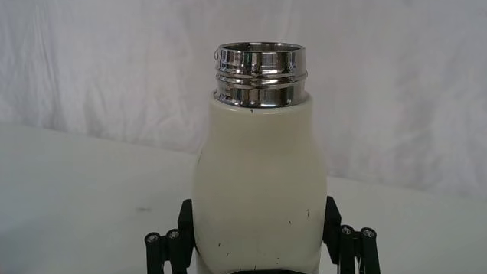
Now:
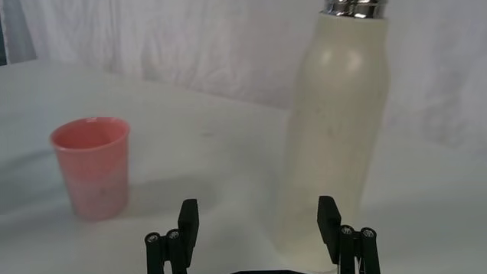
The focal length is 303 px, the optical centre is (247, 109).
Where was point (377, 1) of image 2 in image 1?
[290, 79]
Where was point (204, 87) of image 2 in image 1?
[155, 137]
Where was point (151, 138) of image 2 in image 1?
[76, 220]
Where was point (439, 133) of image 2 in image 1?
[413, 171]
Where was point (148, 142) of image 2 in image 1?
[69, 227]
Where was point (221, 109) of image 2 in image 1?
[169, 166]
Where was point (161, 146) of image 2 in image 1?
[86, 231]
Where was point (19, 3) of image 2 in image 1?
out of view
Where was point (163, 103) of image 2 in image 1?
[101, 166]
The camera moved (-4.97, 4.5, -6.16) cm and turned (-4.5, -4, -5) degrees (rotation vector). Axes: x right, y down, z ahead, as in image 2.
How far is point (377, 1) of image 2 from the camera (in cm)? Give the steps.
In image 1: (290, 79)
Lens distortion: small
Without the rotation = (290, 79) rotated by (4.5, 4, 5) degrees = (316, 59)
Parallax in x = 316 - 377 = -61 px
Pixels from centre = 316 - 247 = 69 px
Depth = (focal length * move right - pixels from centre * move ahead) / parallax = (303 * (-4.97) - 69 * (-6.16)) / (-61) = (-1505.91 - (-425.04)) / (-61) = -1080.87 / (-61) = 17.7 cm
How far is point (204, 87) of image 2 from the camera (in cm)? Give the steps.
In image 1: (155, 137)
Lens distortion: small
Without the rotation = (155, 137) rotated by (4.5, 4, 5) degrees = (177, 106)
Parallax in x = 177 - 204 = -27 px
Pixels from centre = 177 - 247 = -70 px
Depth = (focal length * move right - pixels from centre * move ahead) / parallax = (303 * (-4.97) - (-70) * (-6.16)) / (-27) = (-1505.91 - 431.2) / (-27) = -1937.11 / (-27) = 71.7 cm
